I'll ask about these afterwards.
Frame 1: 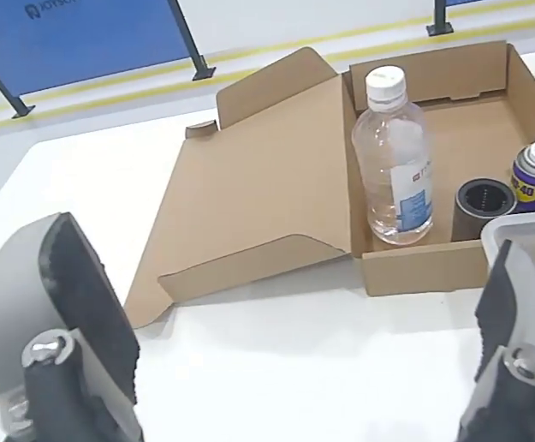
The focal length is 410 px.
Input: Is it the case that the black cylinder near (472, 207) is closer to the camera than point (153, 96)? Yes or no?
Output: Yes.
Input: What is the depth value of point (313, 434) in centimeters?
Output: About 33.1 cm.
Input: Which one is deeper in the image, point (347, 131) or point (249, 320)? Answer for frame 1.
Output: Point (347, 131).
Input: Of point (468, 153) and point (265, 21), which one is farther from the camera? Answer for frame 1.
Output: Point (265, 21).
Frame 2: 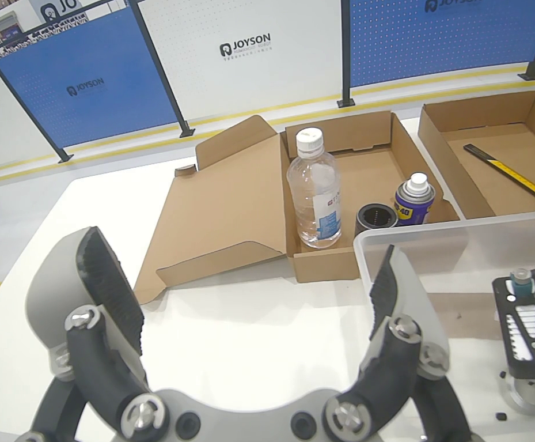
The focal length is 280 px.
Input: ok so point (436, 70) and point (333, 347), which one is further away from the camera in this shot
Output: Point (436, 70).
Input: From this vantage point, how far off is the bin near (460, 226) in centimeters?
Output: About 30.7 cm.
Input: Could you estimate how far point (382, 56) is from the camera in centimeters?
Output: About 224.0 cm.
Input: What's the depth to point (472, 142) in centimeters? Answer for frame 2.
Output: About 54.1 cm.
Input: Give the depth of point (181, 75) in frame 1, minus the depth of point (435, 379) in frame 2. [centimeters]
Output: 267.2 cm.
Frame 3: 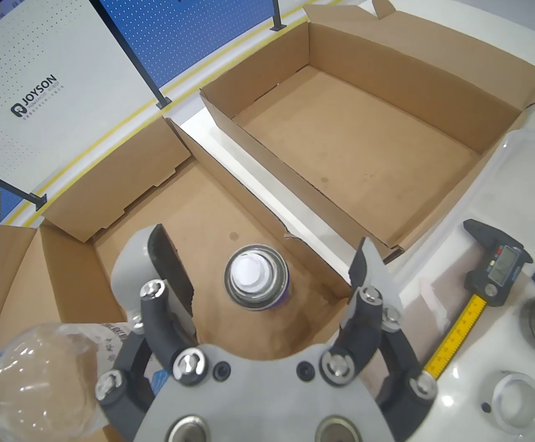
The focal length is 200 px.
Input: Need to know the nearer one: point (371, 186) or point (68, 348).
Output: Point (68, 348).
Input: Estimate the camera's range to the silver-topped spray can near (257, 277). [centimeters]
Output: About 11.5 cm.
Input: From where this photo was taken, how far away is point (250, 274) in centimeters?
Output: About 11.3 cm.
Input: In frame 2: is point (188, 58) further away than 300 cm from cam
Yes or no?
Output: No.
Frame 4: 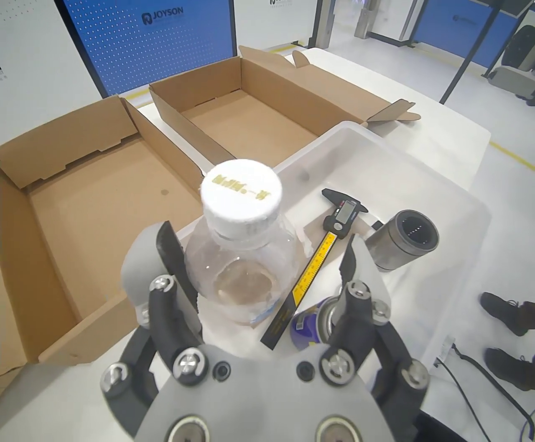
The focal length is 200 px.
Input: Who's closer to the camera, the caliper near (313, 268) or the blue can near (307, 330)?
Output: The blue can.
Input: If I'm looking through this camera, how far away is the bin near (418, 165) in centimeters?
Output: About 22.6 cm.
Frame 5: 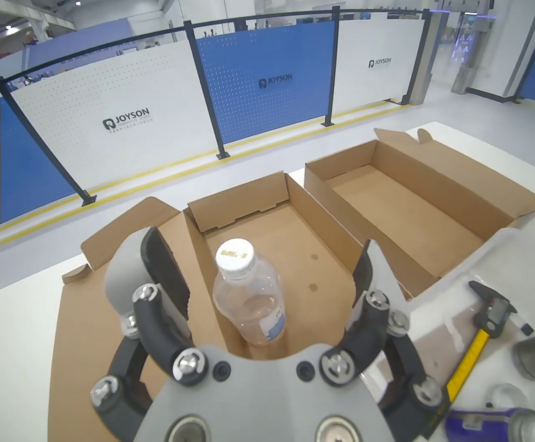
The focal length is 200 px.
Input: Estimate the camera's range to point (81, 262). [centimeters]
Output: About 39.3 cm.
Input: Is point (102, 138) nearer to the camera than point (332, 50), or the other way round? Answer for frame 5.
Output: Point (102, 138).
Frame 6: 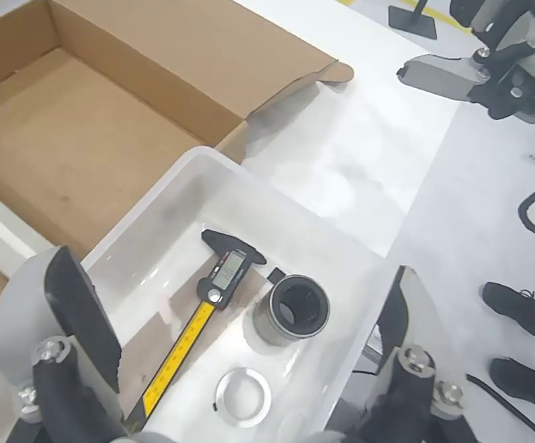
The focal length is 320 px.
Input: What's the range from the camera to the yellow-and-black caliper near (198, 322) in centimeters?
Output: About 28.4 cm.
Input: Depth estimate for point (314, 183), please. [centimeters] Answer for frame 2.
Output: About 34.5 cm.
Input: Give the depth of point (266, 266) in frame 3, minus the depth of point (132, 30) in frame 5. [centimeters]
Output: -144.7 cm.
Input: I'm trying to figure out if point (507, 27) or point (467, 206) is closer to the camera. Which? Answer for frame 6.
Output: Point (507, 27).
